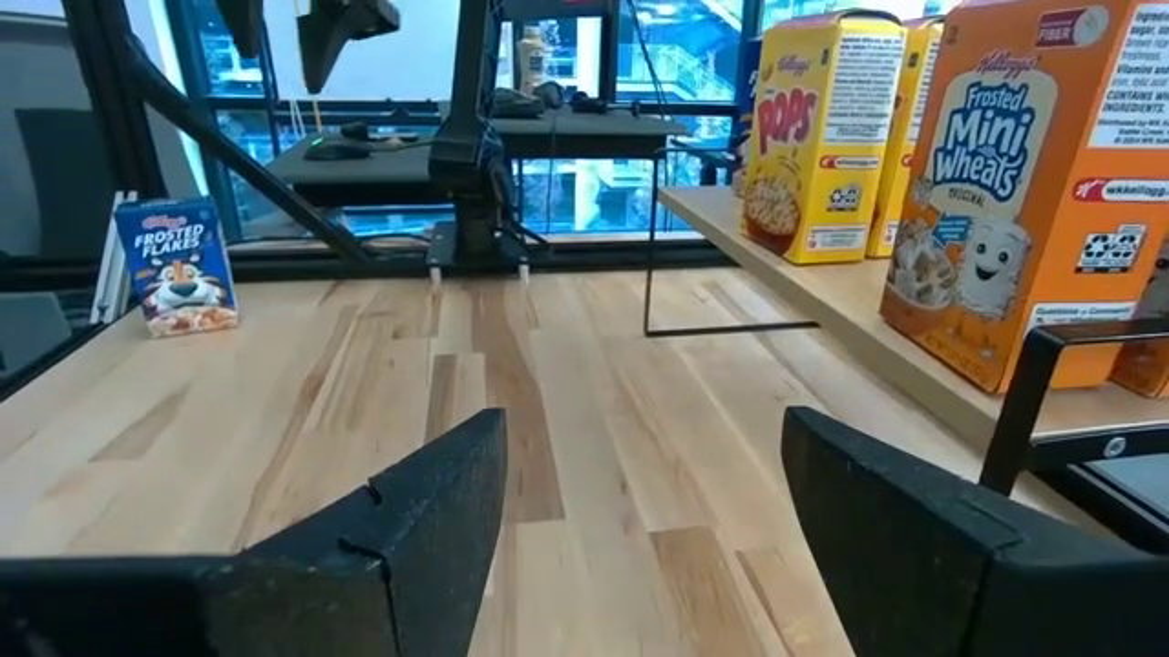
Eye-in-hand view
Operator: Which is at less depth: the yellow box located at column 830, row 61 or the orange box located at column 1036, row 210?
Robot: The orange box
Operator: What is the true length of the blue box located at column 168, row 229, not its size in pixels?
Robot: 0.123 m
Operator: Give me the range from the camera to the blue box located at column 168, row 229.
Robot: 0.527 m
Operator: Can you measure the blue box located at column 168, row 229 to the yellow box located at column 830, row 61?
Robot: 0.554 m
